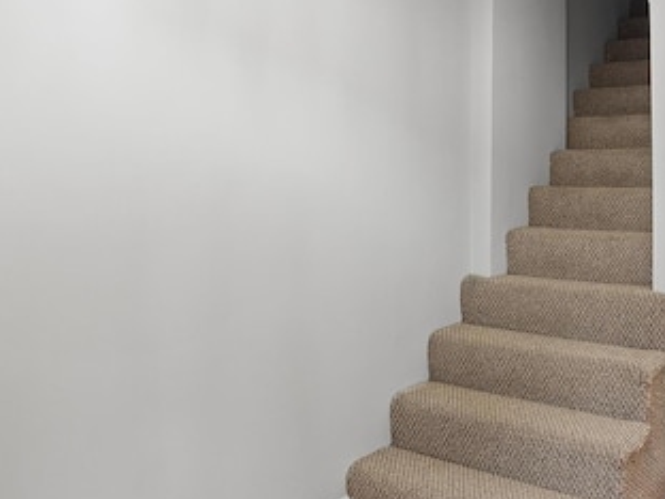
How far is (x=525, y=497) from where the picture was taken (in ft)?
6.87

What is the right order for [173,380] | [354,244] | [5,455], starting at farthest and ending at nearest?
[354,244] → [173,380] → [5,455]

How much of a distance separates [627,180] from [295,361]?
5.75ft

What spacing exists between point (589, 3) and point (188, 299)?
3.09 meters

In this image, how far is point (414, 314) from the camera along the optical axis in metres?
2.62

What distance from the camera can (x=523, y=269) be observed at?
2.87m

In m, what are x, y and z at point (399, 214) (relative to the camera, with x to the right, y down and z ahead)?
(0.25, -0.13, 2.51)

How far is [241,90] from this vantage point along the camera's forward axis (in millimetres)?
1957

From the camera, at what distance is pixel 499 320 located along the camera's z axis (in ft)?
8.90

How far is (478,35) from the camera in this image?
2.79 meters

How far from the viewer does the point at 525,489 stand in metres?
2.15

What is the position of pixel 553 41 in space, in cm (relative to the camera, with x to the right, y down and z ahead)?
(109, -103, 321)

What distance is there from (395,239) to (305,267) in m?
0.45

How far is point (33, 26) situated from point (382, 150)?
1185 millimetres

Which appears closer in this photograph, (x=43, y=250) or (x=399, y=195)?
(x=43, y=250)

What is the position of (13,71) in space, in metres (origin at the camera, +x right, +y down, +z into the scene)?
(-0.64, -0.37, 1.52)

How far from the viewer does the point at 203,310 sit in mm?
1919

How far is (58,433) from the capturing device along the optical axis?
167 cm

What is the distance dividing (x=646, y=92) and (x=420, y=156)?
5.07 feet

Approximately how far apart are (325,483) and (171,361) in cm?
76

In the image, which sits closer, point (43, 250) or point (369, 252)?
point (43, 250)

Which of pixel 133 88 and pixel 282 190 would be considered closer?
pixel 133 88

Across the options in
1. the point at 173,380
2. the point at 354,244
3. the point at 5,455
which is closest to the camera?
the point at 5,455
